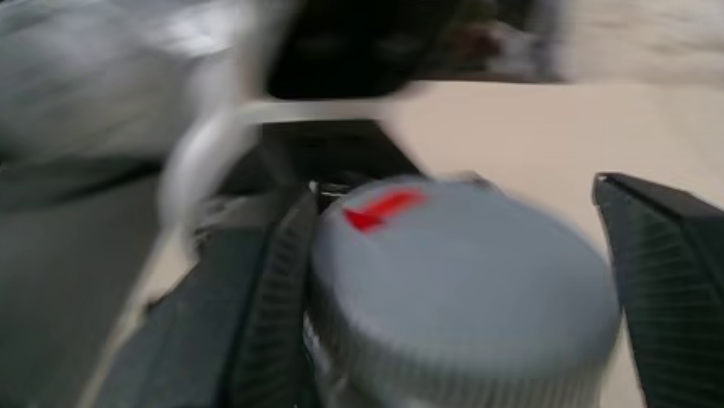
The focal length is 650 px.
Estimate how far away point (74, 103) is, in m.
0.241
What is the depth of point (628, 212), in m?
0.091
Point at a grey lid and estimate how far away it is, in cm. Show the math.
Location: (472, 302)
Edges: (315, 283), (619, 309)
Size in pixels = √((619 − 315)² + (309 − 283)²) = 305 px
Actual size ≈ 4.2 cm
Depth = focal length × actual size / size in pixels = 650 × 4.2 / 305 = 9.0 cm
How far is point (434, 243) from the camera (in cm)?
9.4
